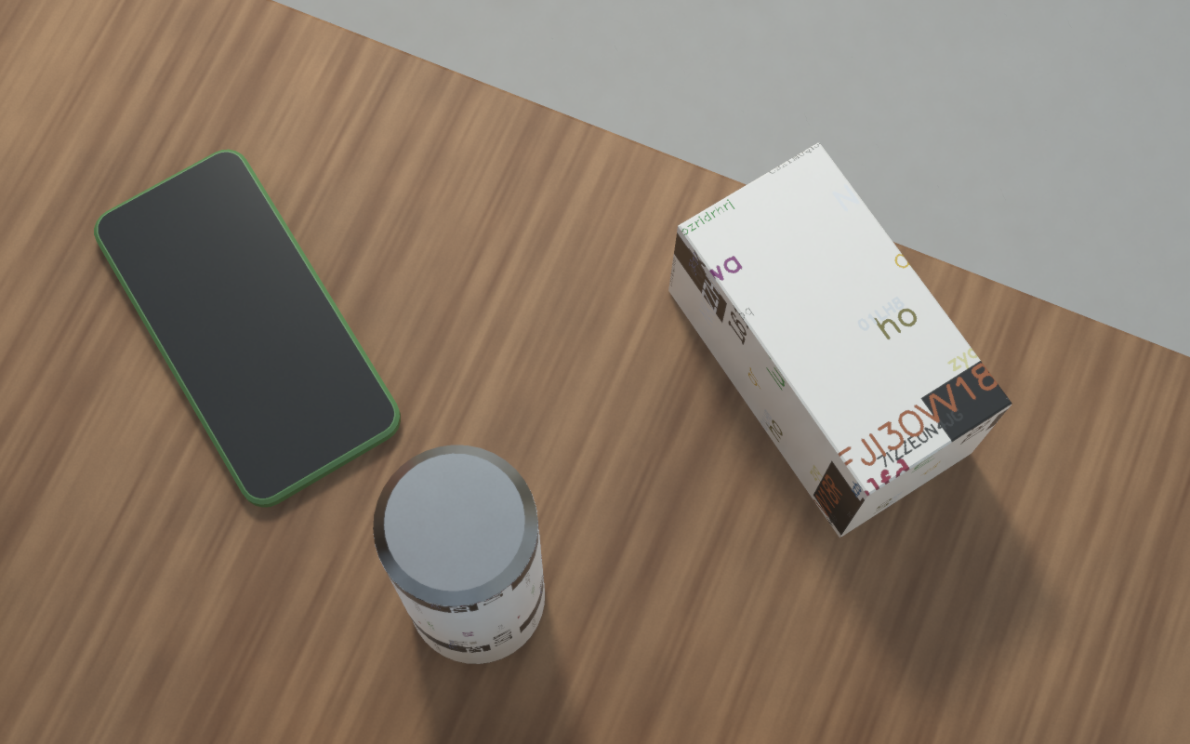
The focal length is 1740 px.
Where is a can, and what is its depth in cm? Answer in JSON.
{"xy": [463, 551], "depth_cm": 55.2}
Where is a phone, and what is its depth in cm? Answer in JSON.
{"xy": [246, 327], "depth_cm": 70.8}
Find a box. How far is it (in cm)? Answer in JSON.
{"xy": [832, 338], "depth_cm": 64.2}
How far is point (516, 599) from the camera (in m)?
0.583
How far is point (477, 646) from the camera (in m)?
0.631
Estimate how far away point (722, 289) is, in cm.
64.8
